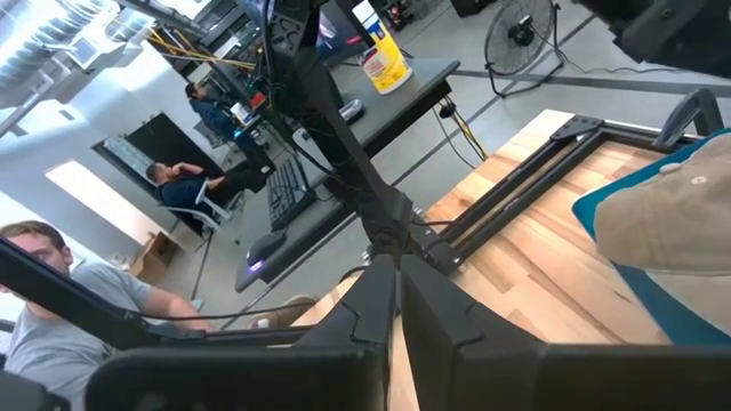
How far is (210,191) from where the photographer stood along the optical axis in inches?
143.41

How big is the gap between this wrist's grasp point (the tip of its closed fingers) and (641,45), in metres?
0.241

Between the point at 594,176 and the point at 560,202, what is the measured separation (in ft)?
0.204

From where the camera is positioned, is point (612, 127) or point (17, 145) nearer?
point (612, 127)

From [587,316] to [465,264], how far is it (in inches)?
7.89

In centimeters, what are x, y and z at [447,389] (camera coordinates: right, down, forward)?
(1.5, 3.2, 6.4)

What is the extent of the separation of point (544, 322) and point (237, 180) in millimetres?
3543

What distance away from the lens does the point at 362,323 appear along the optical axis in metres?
0.065

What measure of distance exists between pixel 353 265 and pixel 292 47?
53.7 centimetres

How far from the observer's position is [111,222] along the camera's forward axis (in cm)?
453.4

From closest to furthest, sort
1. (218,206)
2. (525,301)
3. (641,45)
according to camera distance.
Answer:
1. (641,45)
2. (525,301)
3. (218,206)

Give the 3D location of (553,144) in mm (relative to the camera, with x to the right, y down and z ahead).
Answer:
(323, -108, 620)

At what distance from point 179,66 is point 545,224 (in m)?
5.106

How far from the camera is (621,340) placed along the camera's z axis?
0.378m

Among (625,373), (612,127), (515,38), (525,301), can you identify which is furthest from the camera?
(515,38)

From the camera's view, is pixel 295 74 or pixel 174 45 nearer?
pixel 295 74

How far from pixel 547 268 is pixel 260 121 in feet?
10.830

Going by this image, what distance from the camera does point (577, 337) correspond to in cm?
40.8

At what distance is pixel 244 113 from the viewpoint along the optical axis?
3574 millimetres

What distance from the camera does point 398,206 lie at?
21.69 inches

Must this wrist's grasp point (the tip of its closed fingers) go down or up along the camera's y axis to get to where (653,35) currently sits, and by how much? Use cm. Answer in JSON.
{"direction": "up", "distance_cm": 12.6}

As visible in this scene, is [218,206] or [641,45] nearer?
[641,45]

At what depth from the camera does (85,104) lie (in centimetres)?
432.1

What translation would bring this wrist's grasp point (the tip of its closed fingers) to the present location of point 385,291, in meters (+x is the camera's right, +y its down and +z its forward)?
(-0.006, -0.001, -0.031)

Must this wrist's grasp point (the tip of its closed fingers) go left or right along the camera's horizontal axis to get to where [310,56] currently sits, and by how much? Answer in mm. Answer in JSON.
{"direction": "left", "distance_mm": 70}

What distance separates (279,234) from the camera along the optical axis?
0.946 meters

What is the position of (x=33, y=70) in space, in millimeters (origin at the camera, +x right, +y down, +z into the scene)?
(-3478, -1466, 3882)
